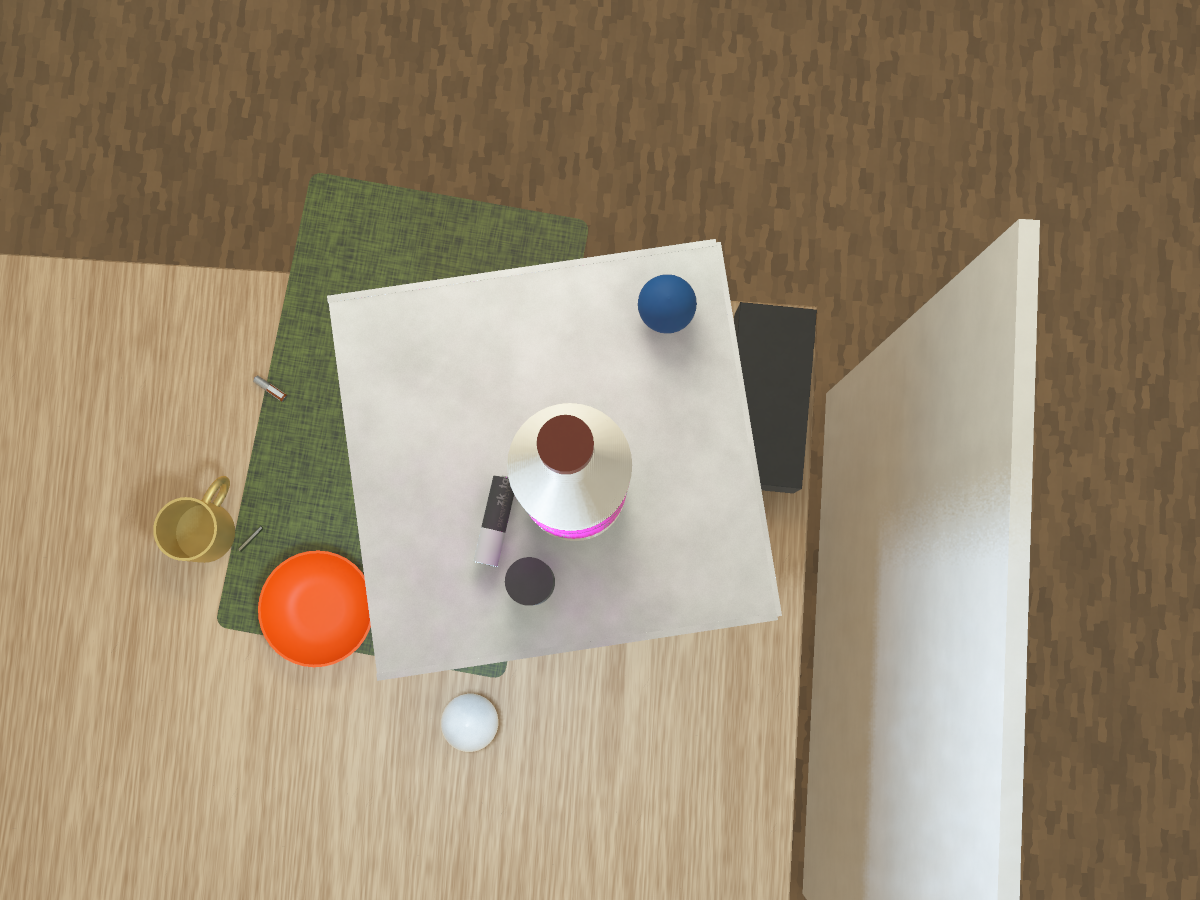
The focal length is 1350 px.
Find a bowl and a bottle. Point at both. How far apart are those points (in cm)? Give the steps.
Bowl: at (314, 609), depth ≈ 161.1 cm
Bottle: at (570, 470), depth ≈ 70.1 cm
Difference across the image ≈ 37.3 cm
Depth difference = 161.1 - 70.1 = 91.0 cm
Distance = sqrt(difference across the image^2 + depth difference^2) = sqrt(37.3^2 + 91.0^2) = 98.3 cm
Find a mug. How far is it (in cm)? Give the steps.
Location: (196, 526)
Opposite edges: (154, 526), (231, 517)
Size in pixels = sqrt((231 - 154)^2 + (526 - 517)^2) = 78 px
True size ≈ 8.7 cm
Distance = focal length * true size / size in pixels = 1350 * 8.7 / 78 = 150.6 cm
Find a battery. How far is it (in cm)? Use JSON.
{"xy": [270, 388], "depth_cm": 163.4}
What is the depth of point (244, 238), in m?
2.397
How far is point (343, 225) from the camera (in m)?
1.668
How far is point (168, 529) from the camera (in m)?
1.592
